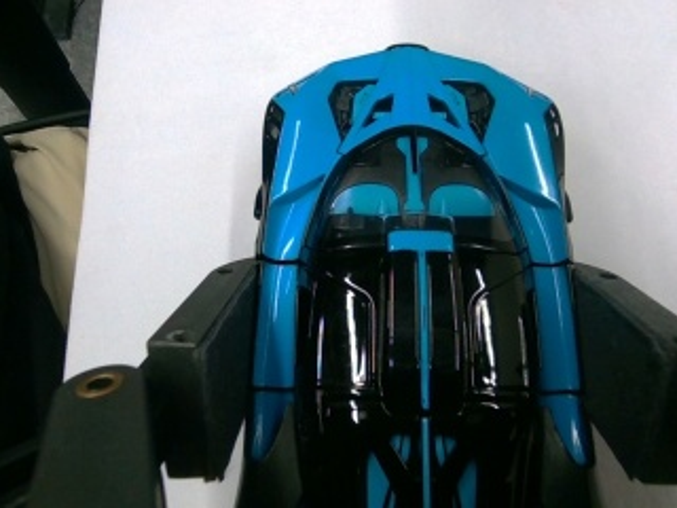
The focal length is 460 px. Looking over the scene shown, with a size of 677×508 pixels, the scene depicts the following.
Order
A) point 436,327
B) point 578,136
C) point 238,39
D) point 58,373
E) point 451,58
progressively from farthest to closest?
point 58,373, point 238,39, point 578,136, point 451,58, point 436,327

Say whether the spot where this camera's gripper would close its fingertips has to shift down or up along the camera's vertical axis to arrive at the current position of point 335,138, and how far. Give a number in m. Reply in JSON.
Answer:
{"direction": "up", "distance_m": 0.028}

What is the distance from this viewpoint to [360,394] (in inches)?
2.85

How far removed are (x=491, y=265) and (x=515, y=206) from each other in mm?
12

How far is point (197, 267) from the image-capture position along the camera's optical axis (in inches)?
4.76

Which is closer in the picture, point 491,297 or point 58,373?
point 491,297

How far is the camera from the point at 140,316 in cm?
11.8

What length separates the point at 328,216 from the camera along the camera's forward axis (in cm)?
8.3

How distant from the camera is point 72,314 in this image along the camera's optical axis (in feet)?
0.393

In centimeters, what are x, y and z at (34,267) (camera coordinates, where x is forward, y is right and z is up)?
(22.1, -14.1, -0.6)

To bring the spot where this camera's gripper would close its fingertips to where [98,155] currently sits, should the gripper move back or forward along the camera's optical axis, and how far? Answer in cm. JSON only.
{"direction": "forward", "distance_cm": 2.4}

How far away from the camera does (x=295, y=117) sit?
9.0 centimetres

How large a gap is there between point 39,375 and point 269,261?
0.547ft

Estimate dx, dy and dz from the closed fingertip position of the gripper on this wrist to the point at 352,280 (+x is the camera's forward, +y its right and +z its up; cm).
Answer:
(-3.3, -1.3, 0.2)

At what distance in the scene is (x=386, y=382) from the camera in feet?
0.236

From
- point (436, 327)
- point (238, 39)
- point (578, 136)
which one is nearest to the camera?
point (436, 327)

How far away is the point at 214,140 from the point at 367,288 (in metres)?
0.079

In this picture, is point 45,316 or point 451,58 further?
point 45,316

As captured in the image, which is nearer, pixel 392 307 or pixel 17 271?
pixel 392 307

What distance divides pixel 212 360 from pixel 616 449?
61 mm

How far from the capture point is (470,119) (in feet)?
0.287

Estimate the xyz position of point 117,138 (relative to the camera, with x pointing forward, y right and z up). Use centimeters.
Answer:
(13.7, -6.4, 3.3)

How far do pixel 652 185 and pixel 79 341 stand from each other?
0.501 feet

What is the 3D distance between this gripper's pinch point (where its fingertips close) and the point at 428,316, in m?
0.038

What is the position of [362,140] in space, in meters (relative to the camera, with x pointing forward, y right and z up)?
(0.085, 0.005, 0.021)

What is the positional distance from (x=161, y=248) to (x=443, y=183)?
0.257ft

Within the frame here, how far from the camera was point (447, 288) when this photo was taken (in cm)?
7.5
